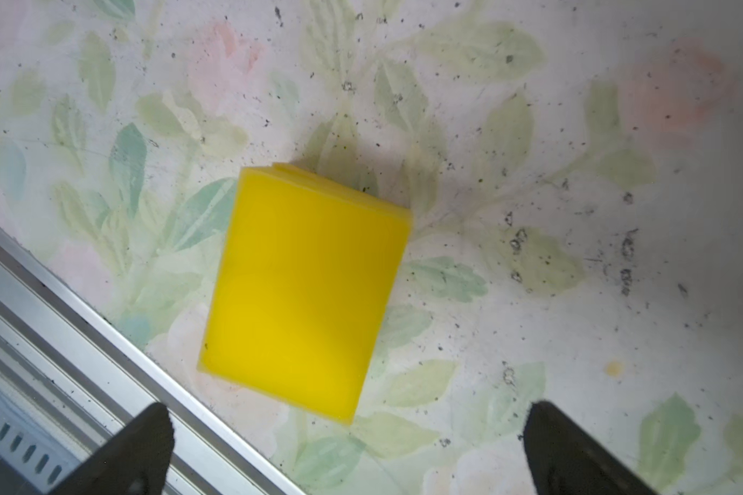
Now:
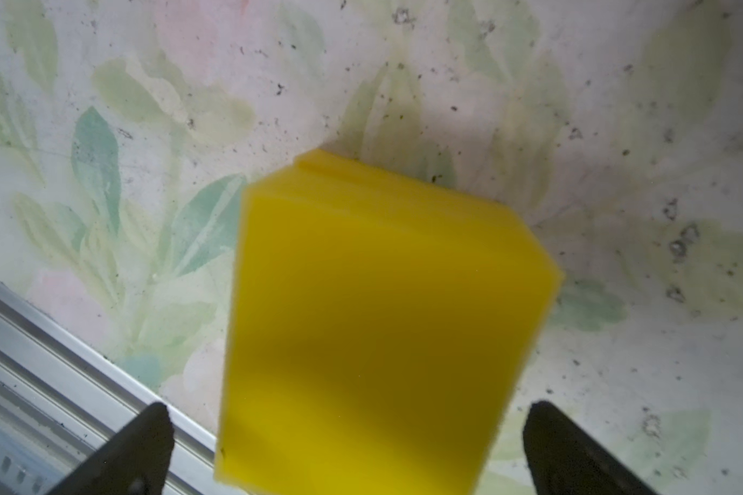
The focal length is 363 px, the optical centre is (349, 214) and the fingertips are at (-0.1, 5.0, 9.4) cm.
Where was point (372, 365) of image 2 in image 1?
[306, 280]
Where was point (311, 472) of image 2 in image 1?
[261, 357]
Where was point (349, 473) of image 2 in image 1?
[285, 358]
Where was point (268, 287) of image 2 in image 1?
[249, 233]
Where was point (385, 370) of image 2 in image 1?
[313, 284]
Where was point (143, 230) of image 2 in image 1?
[155, 214]
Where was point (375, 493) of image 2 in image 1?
[301, 374]
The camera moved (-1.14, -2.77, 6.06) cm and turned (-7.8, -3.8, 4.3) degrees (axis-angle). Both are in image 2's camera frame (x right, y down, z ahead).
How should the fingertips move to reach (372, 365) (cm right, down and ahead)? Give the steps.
Match in image 1: (306, 280)
Lens distortion: small
With the camera's turn undone = (306, 280) rotated by (7.8, 3.8, -4.3) degrees = (334, 232)
Shift in y = 232 - 365 = -133 px
Pixels from centre = 232 - 214 = 18 px
Depth = (focal length * move down - pixels from centre * move ahead) / shift = (363 * (-2.77) - 18 * 6.06) / (-133) = (-1005.51 - 109.08) / (-133) = -1114.59 / (-133) = 8.4 cm
Right of the camera ~ 0.5 cm
Down from the camera ~ 3.3 cm
Offset = (right, down, depth) - fingertips = (0.5, 3.3, 8.4) - (-0.1, 5.0, 9.4) = (0.6, -1.7, -1.0) cm
Between the fingers? no
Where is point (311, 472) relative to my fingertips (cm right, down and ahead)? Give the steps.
Match in image 1: (261, 357)
Lens distortion: small
With the camera's turn undone = (261, 357) rotated by (7.8, 3.8, -4.3) degrees = (298, 306)
Shift in y = 306 - 472 = -166 px
Pixels from centre = 306 - 214 = 92 px
Depth = (focal length * move down - pixels from centre * move ahead) / shift = (363 * (-2.77) - 92 * 6.06) / (-166) = (-1005.51 - 557.52) / (-166) = -1563.03 / (-166) = 9.4 cm
Right of the camera ~ -1.0 cm
Down from the camera ~ 6.3 cm
Offset = (right, down, depth) - fingertips = (-1.0, 6.3, 9.4) - (-0.1, 5.0, 9.4) = (-0.9, 1.3, 0.0) cm
Between the fingers? maybe
